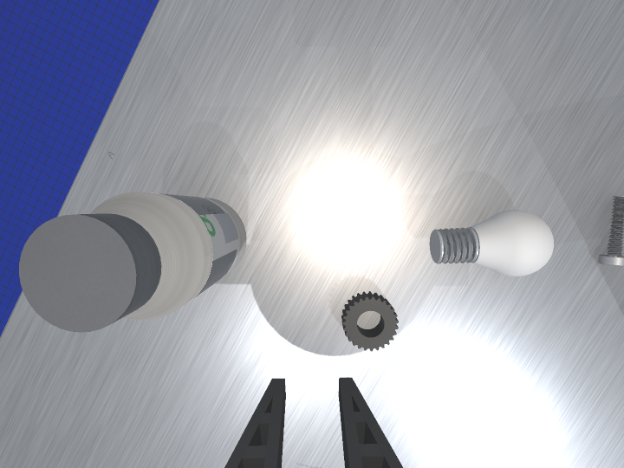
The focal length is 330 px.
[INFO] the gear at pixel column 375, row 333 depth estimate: 16.8cm
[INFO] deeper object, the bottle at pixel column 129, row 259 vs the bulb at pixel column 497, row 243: the bulb
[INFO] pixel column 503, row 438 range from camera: 17.9cm
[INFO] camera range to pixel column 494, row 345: 17.5cm
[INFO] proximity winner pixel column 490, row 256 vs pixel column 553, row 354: pixel column 490, row 256
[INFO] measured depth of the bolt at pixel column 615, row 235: 16.1cm
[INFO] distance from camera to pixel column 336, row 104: 16.7cm
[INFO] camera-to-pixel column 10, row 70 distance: 90.7cm
